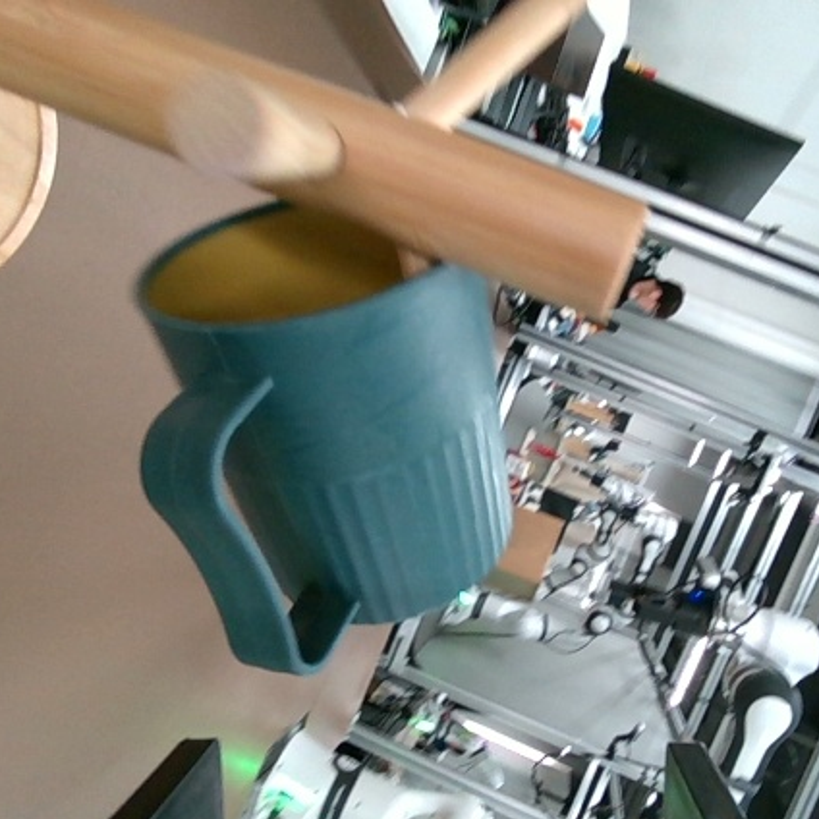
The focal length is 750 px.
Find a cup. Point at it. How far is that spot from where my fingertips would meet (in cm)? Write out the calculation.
Where the fingertips would meet: pixel (447, 755), depth ≈ 16.4 cm
Cup: pixel (323, 462), depth ≈ 16.8 cm
Ahead = object depth − fingertip depth = 16.8 − 16.4 = 0.4 cm
Right of the fingertips ≈ -2.8 cm
Down from the fingertips ≈ -6.4 cm
Total distance = √(ahead² + right² + down²) = √(0.4² + (-2.8)² + (-6.4)²) = 7.0 cm
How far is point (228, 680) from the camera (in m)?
0.93
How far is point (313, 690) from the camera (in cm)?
142.3
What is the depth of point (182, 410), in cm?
15.1
